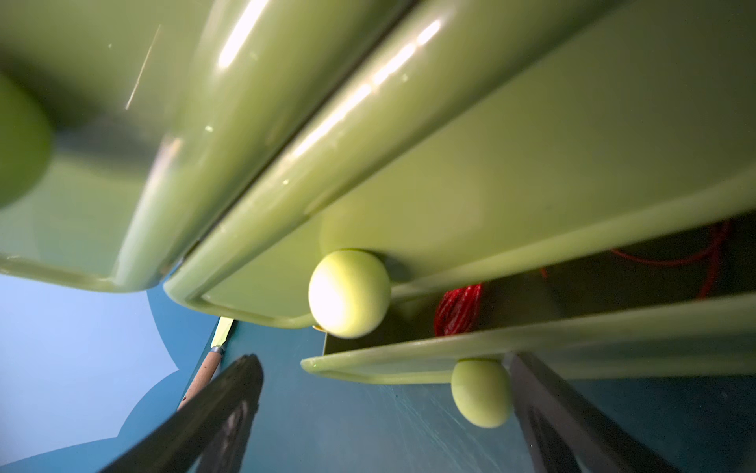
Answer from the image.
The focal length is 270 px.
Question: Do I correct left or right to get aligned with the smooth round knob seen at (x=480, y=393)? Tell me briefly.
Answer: Relative to my fingers, the smooth round knob seen at (x=480, y=393) is on my right.

